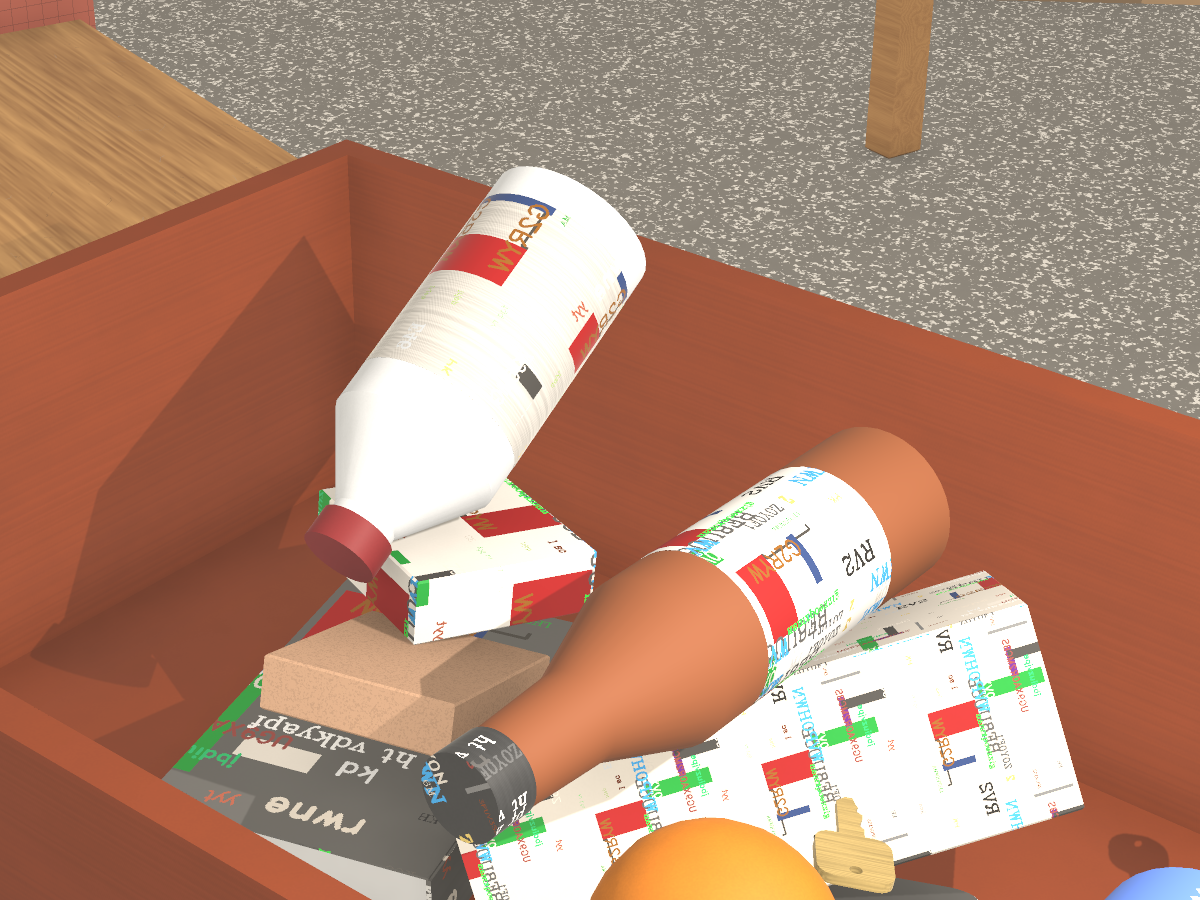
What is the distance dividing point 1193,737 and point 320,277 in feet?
1.465

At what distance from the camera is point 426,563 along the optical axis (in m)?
0.841

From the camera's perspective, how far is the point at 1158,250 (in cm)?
295.2

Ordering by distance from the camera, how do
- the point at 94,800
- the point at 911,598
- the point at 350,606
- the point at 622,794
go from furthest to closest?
the point at 350,606
the point at 911,598
the point at 622,794
the point at 94,800

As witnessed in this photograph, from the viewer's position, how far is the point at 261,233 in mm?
1015

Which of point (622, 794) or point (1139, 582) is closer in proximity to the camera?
point (622, 794)

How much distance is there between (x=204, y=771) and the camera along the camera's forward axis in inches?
33.66

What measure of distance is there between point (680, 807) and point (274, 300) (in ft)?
1.236

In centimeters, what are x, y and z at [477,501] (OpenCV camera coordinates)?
(-4.6, 1.9, 84.9)

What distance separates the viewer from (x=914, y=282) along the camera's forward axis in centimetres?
285.4

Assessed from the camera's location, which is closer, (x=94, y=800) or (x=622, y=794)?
(x=94, y=800)

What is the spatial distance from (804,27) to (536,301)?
116.31 inches

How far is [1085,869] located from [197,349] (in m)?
0.441

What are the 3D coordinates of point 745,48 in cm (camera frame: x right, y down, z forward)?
(23.2, -64.1, 362.0)

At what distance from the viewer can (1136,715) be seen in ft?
2.896

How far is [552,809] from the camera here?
0.760 meters

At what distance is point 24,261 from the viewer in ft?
4.405
